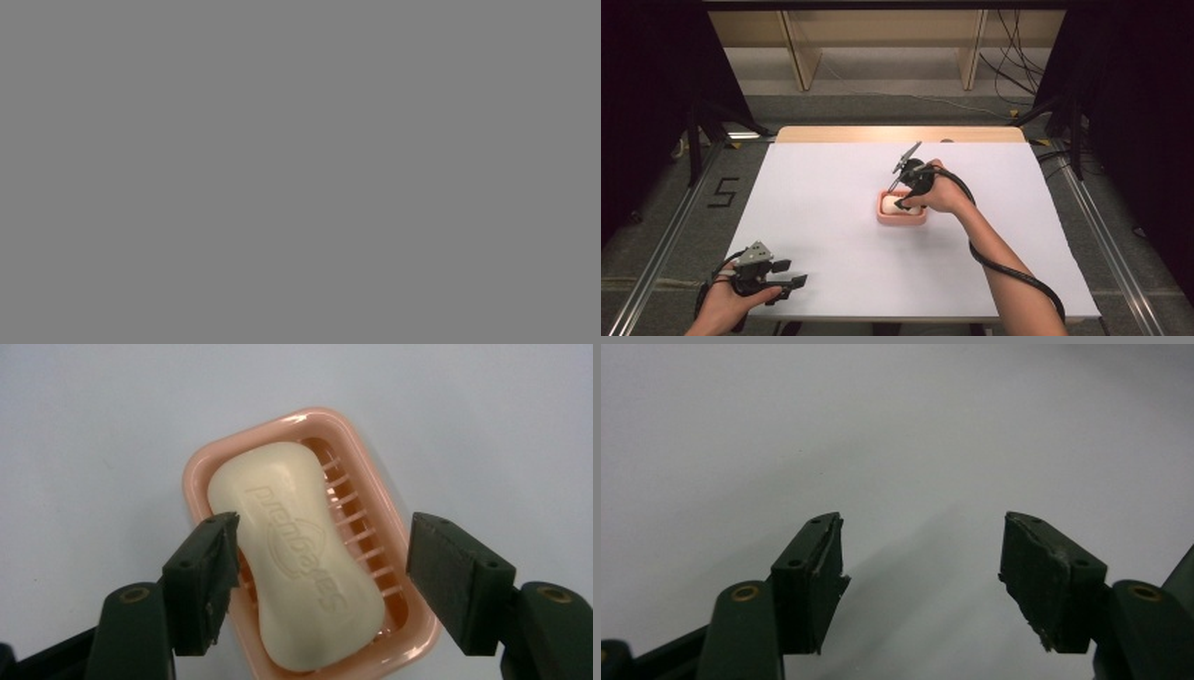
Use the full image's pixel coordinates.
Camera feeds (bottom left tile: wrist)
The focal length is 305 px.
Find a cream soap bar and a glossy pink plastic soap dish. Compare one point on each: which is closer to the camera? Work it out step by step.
Cream soap bar: at (297, 554), depth ≈ 12.3 cm
Glossy pink plastic soap dish: at (364, 463), depth ≈ 14.5 cm
Compare the depths: 12.3 < 14.5
Closer: cream soap bar
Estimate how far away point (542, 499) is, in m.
0.180
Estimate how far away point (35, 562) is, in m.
0.155
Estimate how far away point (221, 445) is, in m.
0.142
